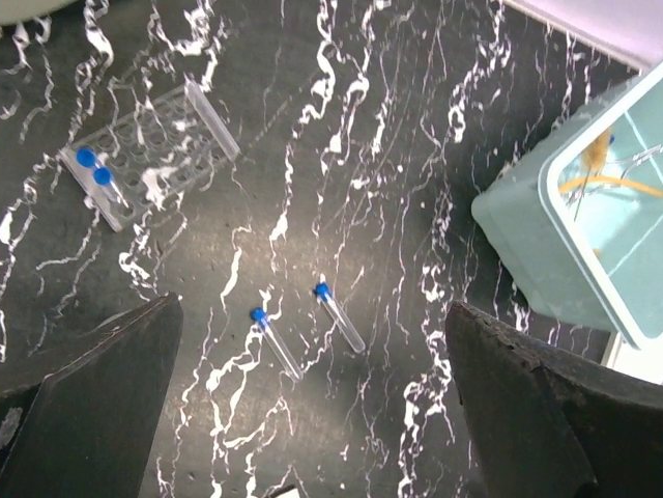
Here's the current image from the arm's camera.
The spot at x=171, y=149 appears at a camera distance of 16.6 in.
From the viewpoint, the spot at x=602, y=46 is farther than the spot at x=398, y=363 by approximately 5.3 in.
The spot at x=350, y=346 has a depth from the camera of 18.8 in.
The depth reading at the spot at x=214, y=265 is 17.0 in.
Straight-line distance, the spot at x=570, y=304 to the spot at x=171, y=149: 17.2 in.
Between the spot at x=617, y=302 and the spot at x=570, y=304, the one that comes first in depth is the spot at x=617, y=302.
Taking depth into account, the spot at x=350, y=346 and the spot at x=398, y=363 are 2.4 in apart.
